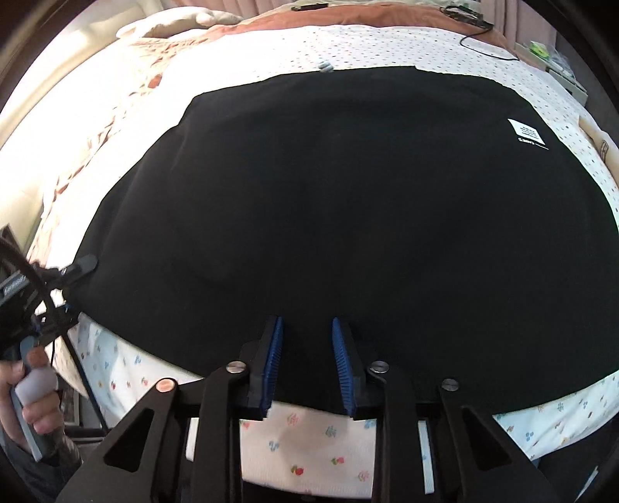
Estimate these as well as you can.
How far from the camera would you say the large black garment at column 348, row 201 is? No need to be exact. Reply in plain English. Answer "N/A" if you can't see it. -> Its depth is about 14 cm.
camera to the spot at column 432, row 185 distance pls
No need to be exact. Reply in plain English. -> Looks like 13 cm.
